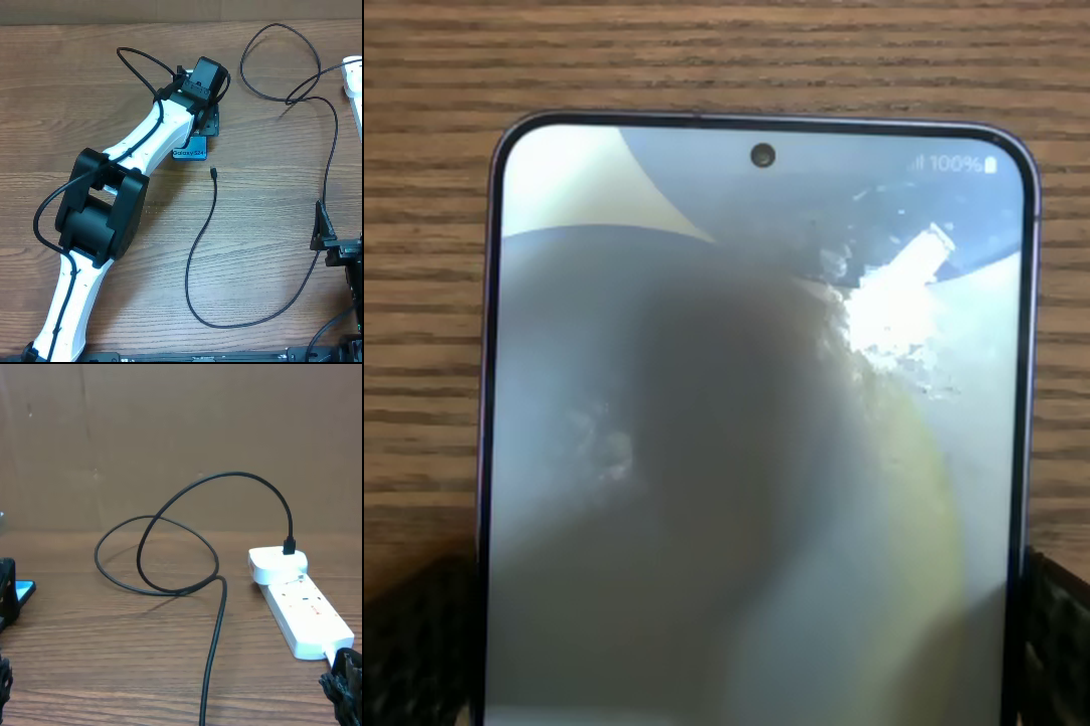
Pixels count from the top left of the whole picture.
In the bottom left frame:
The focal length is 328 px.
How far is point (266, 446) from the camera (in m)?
0.559
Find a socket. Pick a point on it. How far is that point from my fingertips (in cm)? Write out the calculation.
Where the fingertips would meet: at (173, 663), depth ≈ 9.5 cm
Socket: at (304, 605), depth ≈ 37.3 cm
Ahead = object depth - fingertip depth = 37.3 - 9.5 = 27.8 cm
Right of the fingertips ≈ 14.9 cm
Down from the fingertips ≈ 3.7 cm
Total distance = √(ahead² + right² + down²) = √(27.8² + 14.9² + 3.7²) = 31.8 cm
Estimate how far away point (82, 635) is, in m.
0.375
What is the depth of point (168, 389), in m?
0.528
